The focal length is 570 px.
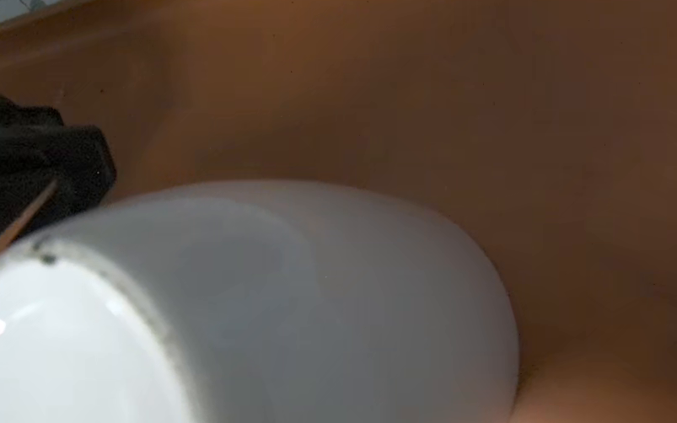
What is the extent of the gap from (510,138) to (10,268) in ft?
0.38

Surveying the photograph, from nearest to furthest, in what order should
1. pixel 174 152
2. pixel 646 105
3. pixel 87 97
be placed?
pixel 646 105 → pixel 174 152 → pixel 87 97

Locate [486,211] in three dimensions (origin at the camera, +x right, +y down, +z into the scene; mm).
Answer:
(39, 1, 149)

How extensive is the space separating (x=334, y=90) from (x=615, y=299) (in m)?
0.10

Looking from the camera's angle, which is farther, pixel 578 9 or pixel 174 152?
pixel 174 152

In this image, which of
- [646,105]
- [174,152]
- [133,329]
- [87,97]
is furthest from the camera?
[87,97]

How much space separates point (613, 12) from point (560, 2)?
0.50 inches

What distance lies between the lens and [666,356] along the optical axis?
0.414 feet

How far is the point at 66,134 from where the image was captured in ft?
0.49

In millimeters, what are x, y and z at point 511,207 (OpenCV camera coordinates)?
(45, 0, 146)

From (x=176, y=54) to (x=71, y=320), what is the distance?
0.14 m

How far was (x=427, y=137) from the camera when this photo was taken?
0.16m

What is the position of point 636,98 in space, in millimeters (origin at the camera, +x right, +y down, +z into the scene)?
(70, -24, 135)

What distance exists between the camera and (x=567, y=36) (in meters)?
0.14

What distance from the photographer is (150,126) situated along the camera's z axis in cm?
20.5

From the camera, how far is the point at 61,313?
0.07 m

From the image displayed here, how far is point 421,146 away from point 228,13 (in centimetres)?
7.8

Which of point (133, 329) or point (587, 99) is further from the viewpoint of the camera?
point (587, 99)

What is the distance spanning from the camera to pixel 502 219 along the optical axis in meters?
0.15

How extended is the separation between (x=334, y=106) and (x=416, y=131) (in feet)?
0.09

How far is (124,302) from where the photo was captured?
7.1 cm

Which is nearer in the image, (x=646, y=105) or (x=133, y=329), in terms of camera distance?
(x=133, y=329)

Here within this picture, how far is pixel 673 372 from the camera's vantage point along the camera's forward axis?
12.5cm
